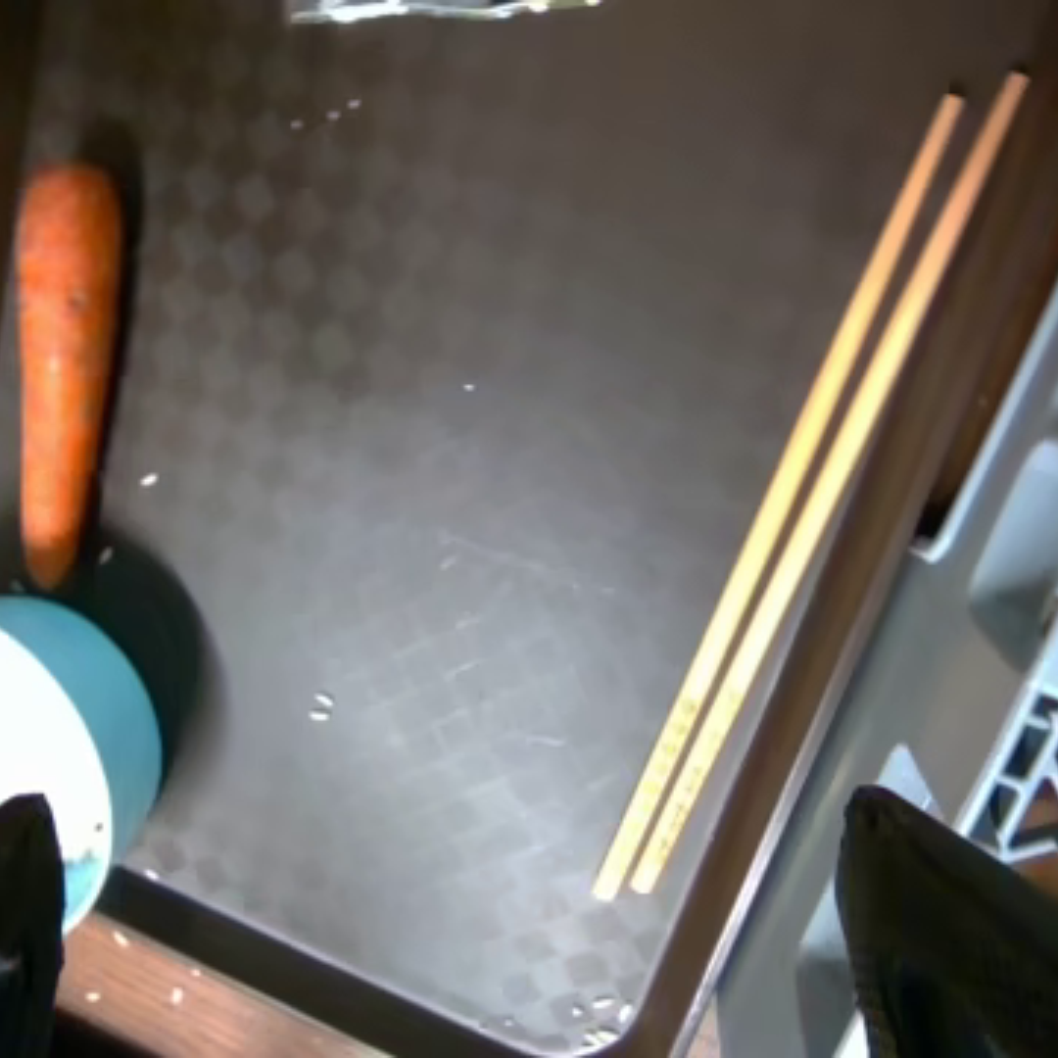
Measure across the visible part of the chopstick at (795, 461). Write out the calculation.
Physical size ≈ 24.1 cm
Edges: (605, 897), (955, 98)
Size in the image = sqrt((955 - 605)^2 + (897 - 98)^2) = 872 px
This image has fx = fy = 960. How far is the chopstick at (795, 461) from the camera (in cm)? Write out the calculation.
Distance = focal length * physical size / size in the image = 960 * 24.1 / 872 = 26.5 cm
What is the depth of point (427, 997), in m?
0.326
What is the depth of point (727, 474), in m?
0.262
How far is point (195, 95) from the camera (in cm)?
28.2
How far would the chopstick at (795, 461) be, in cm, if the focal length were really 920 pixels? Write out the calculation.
Distance = focal length * physical size / size in the image = 920 * 24.1 / 872 = 25.4 cm
